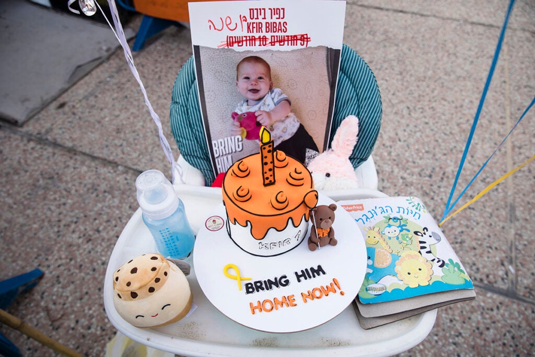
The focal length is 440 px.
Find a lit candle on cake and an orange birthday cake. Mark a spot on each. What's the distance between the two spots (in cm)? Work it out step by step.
Lit candle on cake: pixel (267, 157), depth ≈ 60.1 cm
Orange birthday cake: pixel (267, 200), depth ≈ 62.9 cm
Offset across the image ≈ 6.1 cm
Depth offset = 62.9 - 60.1 = 2.8 cm
Total distance = √(offset across the image² + depth offset²) = √(6.1² + 2.8²) = 6.7 cm
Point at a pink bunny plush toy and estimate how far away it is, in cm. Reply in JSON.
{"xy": [337, 159], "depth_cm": 90.2}
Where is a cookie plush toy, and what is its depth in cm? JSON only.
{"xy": [151, 291], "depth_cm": 61.7}
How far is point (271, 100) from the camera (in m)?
0.852
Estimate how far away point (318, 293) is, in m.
0.662
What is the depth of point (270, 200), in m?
0.625
